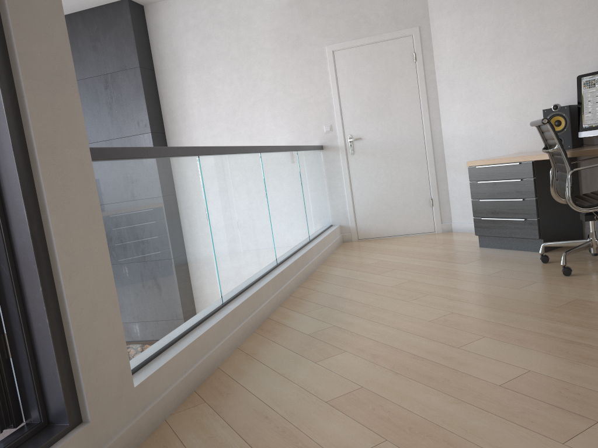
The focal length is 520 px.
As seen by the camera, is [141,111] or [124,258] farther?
[141,111]

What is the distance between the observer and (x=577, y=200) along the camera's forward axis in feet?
11.1

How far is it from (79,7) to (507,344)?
566cm

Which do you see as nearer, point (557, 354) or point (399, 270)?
point (557, 354)

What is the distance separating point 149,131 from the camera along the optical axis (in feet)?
19.3

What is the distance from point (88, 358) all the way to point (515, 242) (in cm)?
346

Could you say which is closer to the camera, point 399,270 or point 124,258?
point 124,258

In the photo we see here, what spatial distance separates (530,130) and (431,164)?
1142mm

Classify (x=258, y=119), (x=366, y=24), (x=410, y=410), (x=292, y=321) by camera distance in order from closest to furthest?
(x=410, y=410) < (x=292, y=321) < (x=366, y=24) < (x=258, y=119)

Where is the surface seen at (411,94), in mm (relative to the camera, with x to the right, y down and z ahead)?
(1166, -1342, 5373)

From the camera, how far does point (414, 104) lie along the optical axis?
5.38 m

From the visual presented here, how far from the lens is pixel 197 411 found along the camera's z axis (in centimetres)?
209

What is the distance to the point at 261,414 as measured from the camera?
1.99 m

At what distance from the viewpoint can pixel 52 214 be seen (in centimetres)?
161

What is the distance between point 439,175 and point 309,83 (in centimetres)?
171

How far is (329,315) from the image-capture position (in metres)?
3.14

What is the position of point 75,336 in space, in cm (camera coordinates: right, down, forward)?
(-71, 36, 165)

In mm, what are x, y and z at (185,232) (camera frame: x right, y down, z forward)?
(-569, 42, 2594)

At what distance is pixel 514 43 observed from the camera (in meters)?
4.45

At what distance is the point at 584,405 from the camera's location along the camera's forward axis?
5.66ft

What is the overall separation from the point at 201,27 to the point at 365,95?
6.69 ft

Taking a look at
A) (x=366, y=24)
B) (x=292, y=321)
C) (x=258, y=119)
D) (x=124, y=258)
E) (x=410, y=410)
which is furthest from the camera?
(x=258, y=119)

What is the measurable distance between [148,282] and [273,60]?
4.05 metres
